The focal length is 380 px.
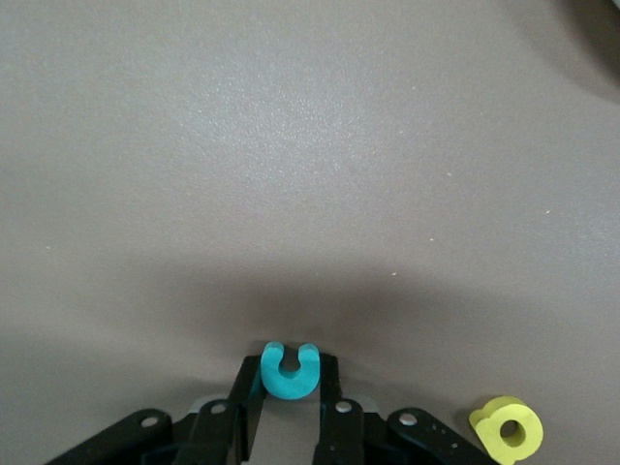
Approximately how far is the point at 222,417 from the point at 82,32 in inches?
6.03

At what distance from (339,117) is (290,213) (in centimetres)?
4.3

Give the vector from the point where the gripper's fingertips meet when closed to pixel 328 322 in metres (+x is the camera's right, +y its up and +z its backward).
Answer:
(0.017, 0.027, 0.009)

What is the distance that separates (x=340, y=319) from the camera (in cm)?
15.5

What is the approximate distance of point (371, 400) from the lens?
0.157 m

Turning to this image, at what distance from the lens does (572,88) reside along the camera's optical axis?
15.0 cm

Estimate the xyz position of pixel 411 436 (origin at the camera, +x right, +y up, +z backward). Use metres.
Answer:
(0.027, -0.054, -0.102)

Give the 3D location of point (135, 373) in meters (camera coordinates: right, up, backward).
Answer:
(-0.074, -0.057, -0.155)

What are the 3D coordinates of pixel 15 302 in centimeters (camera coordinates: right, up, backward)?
(-12.2, -2.7, -15.3)

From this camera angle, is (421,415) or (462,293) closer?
(421,415)

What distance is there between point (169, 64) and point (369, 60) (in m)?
0.080

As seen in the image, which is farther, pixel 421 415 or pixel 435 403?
pixel 435 403

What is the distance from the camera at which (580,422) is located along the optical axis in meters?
0.158

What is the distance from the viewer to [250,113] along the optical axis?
14.9 centimetres

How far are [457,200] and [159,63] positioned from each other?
131 mm

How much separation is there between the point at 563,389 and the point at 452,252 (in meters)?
0.076

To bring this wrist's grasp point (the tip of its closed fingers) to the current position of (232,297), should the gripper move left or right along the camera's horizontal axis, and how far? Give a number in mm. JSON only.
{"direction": "left", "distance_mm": 22}

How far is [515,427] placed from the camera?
0.157 metres

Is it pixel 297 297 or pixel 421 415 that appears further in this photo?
pixel 297 297

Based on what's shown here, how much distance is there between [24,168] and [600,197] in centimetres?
23.4

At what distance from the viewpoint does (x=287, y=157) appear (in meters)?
0.151

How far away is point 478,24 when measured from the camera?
14.8 centimetres

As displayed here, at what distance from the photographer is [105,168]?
0.150 meters

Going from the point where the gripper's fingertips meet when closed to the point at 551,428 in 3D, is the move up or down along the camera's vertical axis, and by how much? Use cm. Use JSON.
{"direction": "down", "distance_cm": 2.0}

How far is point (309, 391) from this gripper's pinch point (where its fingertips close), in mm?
20
